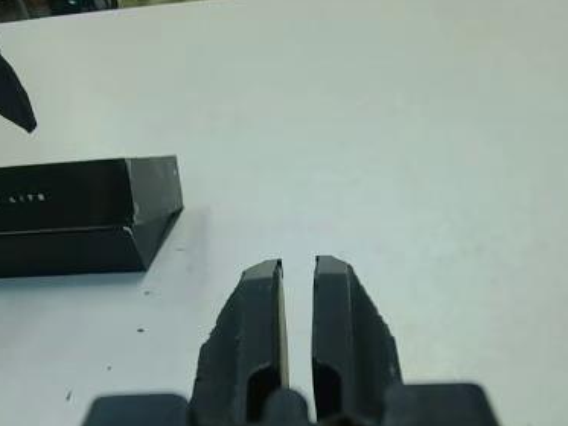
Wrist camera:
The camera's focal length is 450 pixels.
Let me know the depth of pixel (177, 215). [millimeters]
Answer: 260 mm
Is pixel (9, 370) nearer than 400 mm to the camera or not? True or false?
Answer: True
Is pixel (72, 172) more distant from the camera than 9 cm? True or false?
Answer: True
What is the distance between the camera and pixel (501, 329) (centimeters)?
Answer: 16.3 cm
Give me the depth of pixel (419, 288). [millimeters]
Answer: 187 mm
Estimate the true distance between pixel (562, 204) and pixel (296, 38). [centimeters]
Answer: 35.1 cm
